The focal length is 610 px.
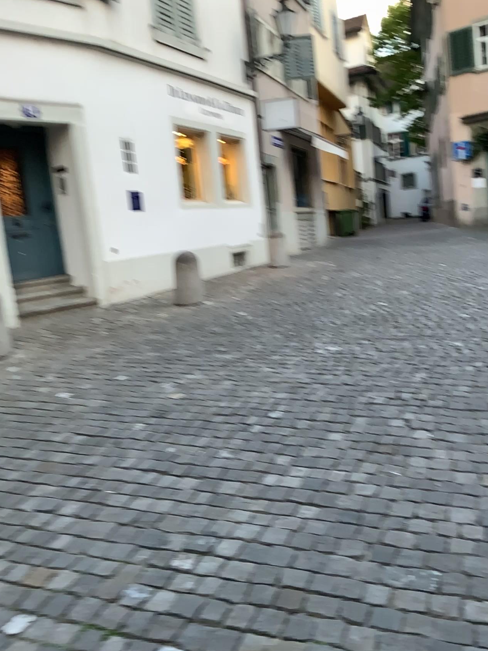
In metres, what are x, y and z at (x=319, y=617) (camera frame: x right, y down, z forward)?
(0.23, 0.90, 1.92)

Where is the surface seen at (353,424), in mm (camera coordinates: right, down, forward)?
(615, 550, 3438)

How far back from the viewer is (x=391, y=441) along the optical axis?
3.16m

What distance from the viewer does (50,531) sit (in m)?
2.58

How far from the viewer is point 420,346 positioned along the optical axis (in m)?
4.79

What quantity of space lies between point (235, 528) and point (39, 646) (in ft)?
2.74

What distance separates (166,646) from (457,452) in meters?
1.73

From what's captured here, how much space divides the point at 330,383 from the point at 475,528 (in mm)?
1879

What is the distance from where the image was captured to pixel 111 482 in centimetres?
297

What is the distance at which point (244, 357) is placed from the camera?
4974 millimetres

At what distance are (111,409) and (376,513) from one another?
2.07 m

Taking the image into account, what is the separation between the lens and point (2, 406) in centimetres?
417

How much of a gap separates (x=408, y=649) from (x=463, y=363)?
285 cm

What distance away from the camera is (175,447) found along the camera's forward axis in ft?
10.9

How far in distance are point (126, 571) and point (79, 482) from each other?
0.83 m

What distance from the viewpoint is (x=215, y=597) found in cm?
207

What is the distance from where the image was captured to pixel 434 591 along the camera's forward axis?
6.54ft

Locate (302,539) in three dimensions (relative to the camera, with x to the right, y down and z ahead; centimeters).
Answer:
(22, 81, 235)
